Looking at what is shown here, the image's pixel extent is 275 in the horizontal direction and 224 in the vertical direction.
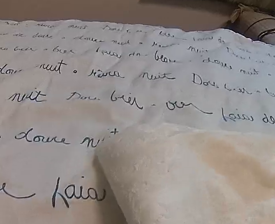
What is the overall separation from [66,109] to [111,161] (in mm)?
123

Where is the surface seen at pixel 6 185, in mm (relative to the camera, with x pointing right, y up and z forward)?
(-94, -46, 199)

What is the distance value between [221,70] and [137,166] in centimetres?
29.0

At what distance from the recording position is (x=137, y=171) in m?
0.161

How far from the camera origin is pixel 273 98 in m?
0.368

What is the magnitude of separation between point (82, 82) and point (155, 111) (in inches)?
3.74

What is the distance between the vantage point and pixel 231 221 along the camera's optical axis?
0.150 m

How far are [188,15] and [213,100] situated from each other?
1060 mm

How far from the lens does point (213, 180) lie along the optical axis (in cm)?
16.7

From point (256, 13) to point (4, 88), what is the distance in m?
1.112

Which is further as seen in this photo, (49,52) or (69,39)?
(69,39)

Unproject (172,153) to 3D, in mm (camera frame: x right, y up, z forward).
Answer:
(19, -23, 171)

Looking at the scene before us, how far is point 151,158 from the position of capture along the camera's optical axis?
167 mm

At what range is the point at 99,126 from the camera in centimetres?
27.2

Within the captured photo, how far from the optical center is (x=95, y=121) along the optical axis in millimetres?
277

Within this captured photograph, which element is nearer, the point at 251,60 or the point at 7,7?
the point at 251,60

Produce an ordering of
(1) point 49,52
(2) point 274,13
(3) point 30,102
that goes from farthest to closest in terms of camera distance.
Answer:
(2) point 274,13, (1) point 49,52, (3) point 30,102

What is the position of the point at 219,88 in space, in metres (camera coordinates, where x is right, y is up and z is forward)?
(0.099, 0.030, 0.368)

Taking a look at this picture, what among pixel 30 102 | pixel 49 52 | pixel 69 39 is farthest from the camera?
pixel 69 39

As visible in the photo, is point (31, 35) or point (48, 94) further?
point (31, 35)

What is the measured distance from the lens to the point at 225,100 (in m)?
0.346

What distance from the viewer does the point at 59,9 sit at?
4.253ft

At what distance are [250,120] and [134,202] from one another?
21.0 cm
